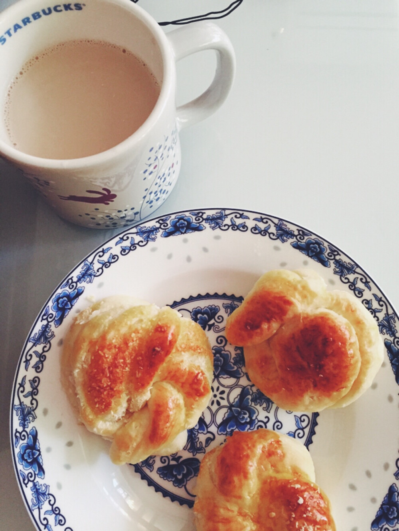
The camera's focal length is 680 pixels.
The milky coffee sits 13.2 inches from the camera.
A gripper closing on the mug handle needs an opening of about 1.1 inches.
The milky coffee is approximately 3.0 inches in width.
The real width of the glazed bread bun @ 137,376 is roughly 2.9 inches.
